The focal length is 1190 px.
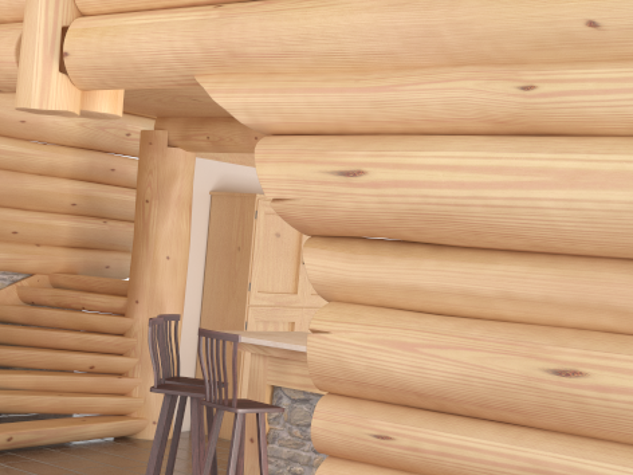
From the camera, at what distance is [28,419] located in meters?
11.5

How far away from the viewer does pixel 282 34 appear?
6129 mm

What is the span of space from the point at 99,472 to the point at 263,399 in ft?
6.10

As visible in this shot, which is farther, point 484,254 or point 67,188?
point 67,188

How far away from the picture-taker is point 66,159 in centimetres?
1182

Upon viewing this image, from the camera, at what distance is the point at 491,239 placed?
5457mm

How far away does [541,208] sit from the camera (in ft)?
17.0

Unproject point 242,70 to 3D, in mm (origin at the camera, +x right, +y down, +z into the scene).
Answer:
(-400, -894, 6378)

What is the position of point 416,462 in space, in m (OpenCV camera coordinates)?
(0.46, 1.03, 5.53)

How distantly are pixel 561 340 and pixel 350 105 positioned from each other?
156 cm

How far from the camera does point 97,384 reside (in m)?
10.8

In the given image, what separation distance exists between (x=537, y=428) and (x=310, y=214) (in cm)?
151

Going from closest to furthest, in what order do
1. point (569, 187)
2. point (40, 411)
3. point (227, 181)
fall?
point (569, 187) < point (40, 411) < point (227, 181)

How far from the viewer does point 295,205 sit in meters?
5.97

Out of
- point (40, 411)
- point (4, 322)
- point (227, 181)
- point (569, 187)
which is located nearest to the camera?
point (569, 187)

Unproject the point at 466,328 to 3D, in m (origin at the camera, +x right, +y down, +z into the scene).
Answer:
(0.67, 0.41, 5.46)

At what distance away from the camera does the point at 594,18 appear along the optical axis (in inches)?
203

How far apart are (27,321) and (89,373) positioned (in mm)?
828

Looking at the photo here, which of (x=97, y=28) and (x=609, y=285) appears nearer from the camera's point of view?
(x=609, y=285)

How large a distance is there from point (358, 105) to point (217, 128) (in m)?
5.00

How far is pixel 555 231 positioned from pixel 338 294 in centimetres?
123

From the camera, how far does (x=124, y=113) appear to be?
12.6 m

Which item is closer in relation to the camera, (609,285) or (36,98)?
(609,285)
